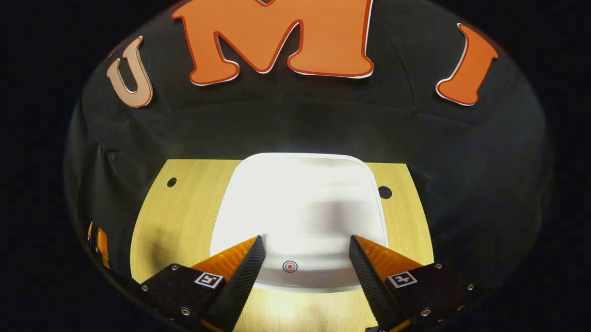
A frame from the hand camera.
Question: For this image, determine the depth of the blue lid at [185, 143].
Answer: not in the image

